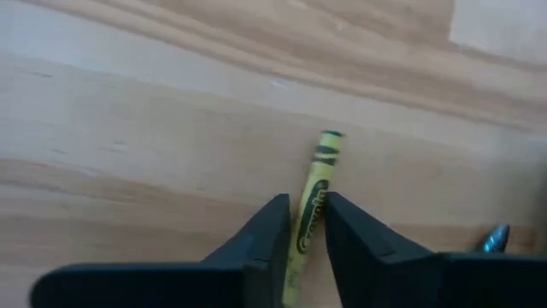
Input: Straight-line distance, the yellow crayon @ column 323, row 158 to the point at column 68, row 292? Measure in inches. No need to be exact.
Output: 3 in
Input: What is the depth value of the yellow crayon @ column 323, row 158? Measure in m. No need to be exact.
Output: 0.10 m
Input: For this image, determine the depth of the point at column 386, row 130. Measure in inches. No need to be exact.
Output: 4 in
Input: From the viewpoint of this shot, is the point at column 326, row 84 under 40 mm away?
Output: no
